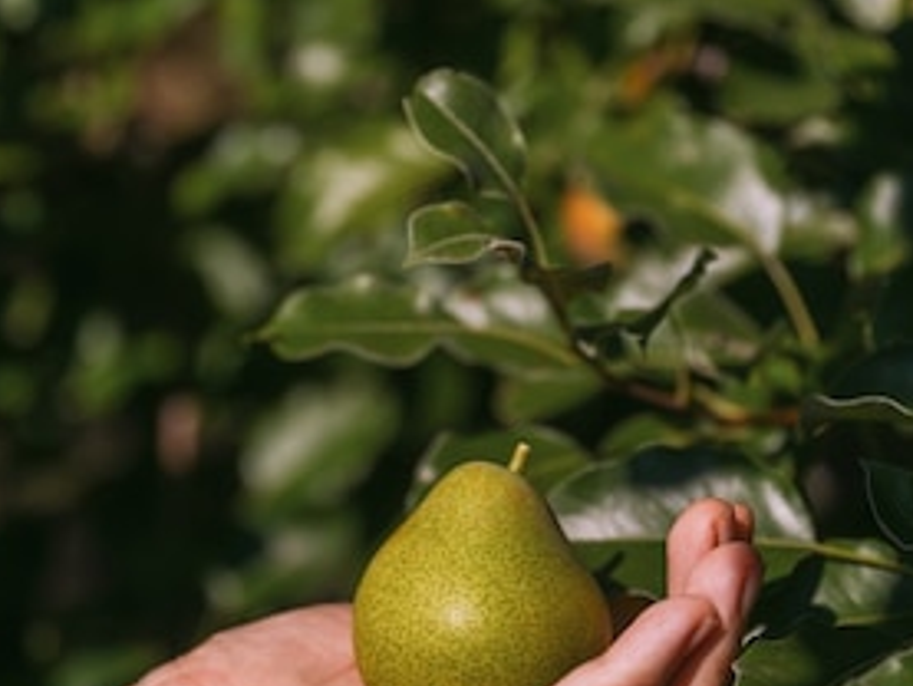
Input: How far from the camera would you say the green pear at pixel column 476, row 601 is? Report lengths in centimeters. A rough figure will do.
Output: 87 cm
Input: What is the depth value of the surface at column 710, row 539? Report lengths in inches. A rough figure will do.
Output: 33 in
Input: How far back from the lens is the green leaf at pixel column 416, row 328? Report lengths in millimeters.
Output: 956 mm
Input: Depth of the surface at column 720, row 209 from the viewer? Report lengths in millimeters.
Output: 1018 mm
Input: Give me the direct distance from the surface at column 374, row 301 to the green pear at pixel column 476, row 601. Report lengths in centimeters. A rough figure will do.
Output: 12 cm
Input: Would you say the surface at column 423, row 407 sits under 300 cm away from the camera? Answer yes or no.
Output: yes
